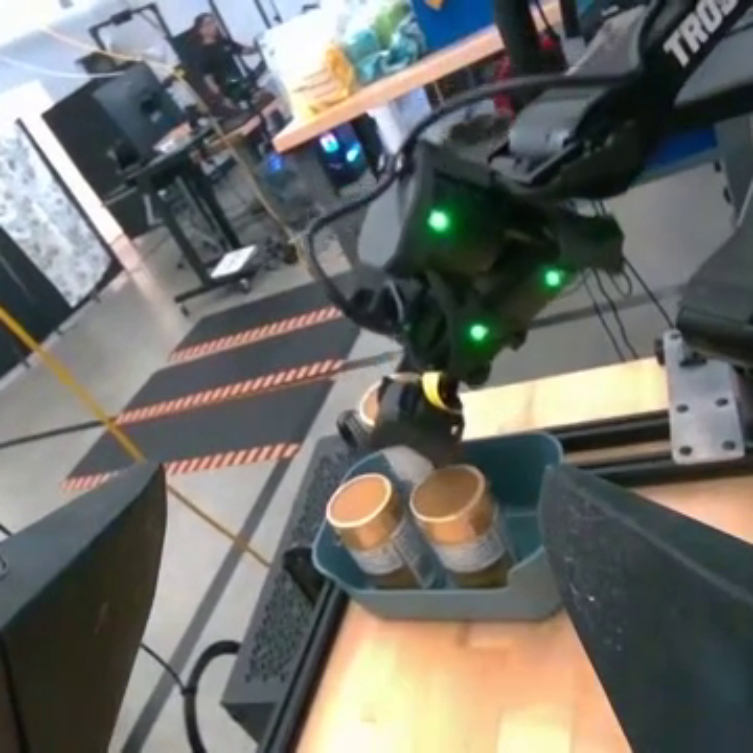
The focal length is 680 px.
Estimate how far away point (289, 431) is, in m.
2.587
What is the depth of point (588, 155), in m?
0.356
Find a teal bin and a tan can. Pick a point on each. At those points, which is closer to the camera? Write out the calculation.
Teal bin: at (513, 457), depth ≈ 56.9 cm
Tan can: at (452, 505), depth ≈ 49.1 cm
Comparison: 49.1 < 56.9
Closer: tan can
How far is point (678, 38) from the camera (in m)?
0.371
